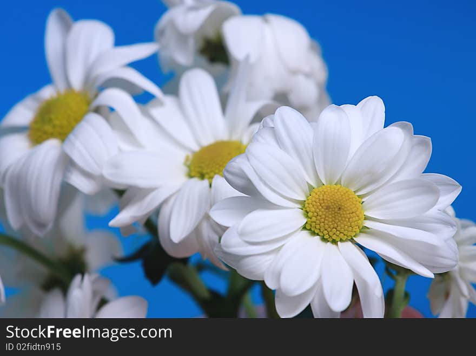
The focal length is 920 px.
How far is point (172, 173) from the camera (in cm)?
24.2
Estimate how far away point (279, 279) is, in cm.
19.0
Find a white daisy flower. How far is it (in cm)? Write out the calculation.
Pixel: (334, 207)
Endpoints: (219, 222), (459, 189)
Apparent size = √((459 - 219)² + (222 - 189)²) = 242 px
Actual size ≈ 5.2 cm
Depth = focal length × actual size / apparent size = 920 × 5.2 / 242 = 19.8 cm
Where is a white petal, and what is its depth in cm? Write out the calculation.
Pixel: (37, 186)
Endpoints: (27, 226), (48, 140)
Apparent size = √((48 - 27)² + (226 - 140)²) = 89 px
Actual size ≈ 2.4 cm
Depth = focal length × actual size / apparent size = 920 × 2.4 / 89 = 24.8 cm
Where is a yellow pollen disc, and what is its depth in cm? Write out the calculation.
Pixel: (334, 213)
Endpoints: (305, 200), (362, 226)
Apparent size = √((362 - 305)² + (226 - 200)²) = 63 px
Actual size ≈ 1.4 cm
Depth = focal length × actual size / apparent size = 920 × 1.4 / 63 = 20.4 cm
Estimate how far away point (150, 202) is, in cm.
23.2
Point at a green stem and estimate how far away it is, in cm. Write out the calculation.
Pixel: (398, 295)
Endpoints: (395, 317), (402, 271)
Apparent size = √((402 - 395)² + (317 - 271)²) = 47 px
Actual size ≈ 1.1 cm
Depth = focal length × actual size / apparent size = 920 × 1.1 / 47 = 21.5 cm
